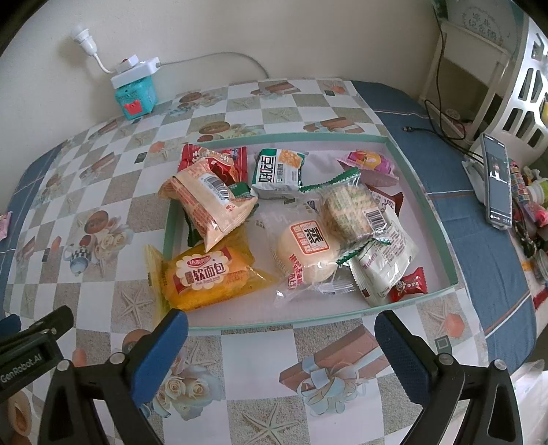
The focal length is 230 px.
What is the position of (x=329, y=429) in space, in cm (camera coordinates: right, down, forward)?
(4.8, 17.7, 12.9)

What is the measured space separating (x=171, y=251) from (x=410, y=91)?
0.744m

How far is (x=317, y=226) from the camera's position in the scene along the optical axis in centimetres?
19.4

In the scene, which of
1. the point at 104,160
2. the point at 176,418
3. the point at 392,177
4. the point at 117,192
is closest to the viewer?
the point at 176,418

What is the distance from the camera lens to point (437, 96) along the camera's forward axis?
456 millimetres

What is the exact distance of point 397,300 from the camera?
190 mm

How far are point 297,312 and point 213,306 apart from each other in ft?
0.264

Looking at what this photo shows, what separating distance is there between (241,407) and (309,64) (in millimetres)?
656

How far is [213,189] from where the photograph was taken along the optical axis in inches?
7.53

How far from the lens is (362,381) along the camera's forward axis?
6.02 inches

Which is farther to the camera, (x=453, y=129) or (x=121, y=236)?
(x=453, y=129)

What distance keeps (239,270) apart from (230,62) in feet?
1.655

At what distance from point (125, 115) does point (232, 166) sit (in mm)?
443

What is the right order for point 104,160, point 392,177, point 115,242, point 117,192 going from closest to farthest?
point 392,177 → point 115,242 → point 117,192 → point 104,160

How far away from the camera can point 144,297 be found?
0.206 metres

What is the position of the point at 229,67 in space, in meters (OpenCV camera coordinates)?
(-0.107, -0.378, 0.447)

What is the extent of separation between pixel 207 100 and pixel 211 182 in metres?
0.346

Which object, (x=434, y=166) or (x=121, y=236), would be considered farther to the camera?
(x=434, y=166)

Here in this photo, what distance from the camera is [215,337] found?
0.185 metres

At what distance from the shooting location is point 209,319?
19.3 centimetres

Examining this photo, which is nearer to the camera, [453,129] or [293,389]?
[293,389]

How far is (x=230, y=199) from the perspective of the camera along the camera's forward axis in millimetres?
194

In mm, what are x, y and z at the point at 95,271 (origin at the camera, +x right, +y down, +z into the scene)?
(-235, 57, 221)
